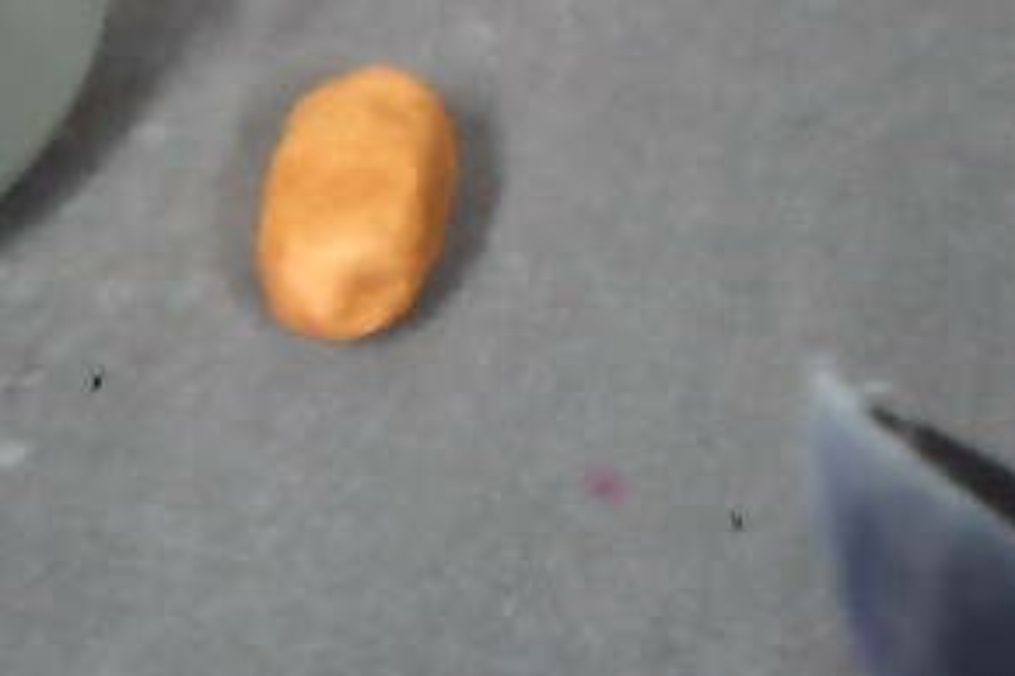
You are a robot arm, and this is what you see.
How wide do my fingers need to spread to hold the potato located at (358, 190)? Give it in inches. 2.2 in
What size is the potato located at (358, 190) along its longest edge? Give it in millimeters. 85 mm
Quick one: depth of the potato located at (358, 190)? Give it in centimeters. 45.8 cm
